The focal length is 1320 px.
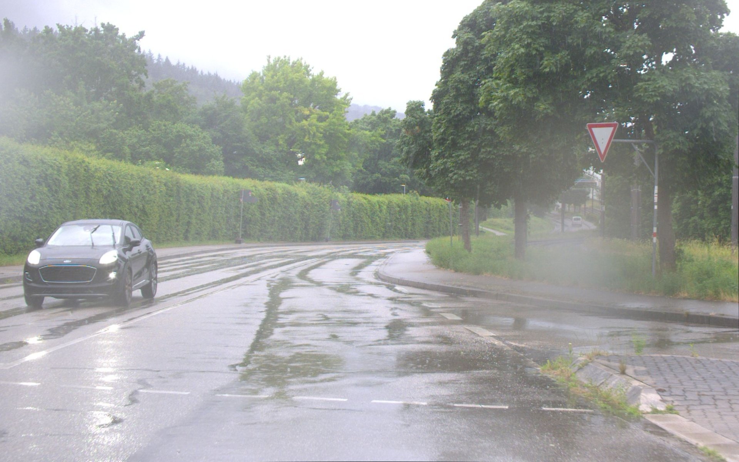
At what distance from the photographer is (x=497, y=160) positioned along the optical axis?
37.0m

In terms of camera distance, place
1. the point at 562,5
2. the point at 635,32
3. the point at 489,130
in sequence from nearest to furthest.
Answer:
the point at 562,5 → the point at 635,32 → the point at 489,130

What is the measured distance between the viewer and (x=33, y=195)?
149ft

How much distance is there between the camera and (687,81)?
25.2m

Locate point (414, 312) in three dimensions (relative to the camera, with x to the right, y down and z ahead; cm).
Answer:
(79, 143, 2198)

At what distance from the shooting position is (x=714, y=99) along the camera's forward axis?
25.2 meters

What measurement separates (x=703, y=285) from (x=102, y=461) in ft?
65.7

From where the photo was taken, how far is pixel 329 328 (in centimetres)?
1844

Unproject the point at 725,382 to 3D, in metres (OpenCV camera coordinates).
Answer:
(3.16, 1.37, 11.63)

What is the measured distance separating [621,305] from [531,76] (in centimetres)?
537

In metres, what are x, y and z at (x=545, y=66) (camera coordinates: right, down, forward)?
(3.58, -3.17, 26.38)

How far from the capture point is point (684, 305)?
22.6m

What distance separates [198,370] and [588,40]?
15.2 metres

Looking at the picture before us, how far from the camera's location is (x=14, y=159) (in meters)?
42.9

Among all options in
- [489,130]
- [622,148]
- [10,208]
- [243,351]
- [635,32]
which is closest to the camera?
[243,351]

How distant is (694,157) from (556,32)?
12.1ft

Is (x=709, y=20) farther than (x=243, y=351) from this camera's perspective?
Yes

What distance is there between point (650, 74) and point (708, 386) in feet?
51.1

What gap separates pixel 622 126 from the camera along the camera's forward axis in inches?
977

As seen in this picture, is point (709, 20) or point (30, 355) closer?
point (30, 355)

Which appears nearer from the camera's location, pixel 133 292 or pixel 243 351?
pixel 243 351

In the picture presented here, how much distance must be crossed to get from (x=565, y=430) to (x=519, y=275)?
22.3 m

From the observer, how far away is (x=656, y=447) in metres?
9.08
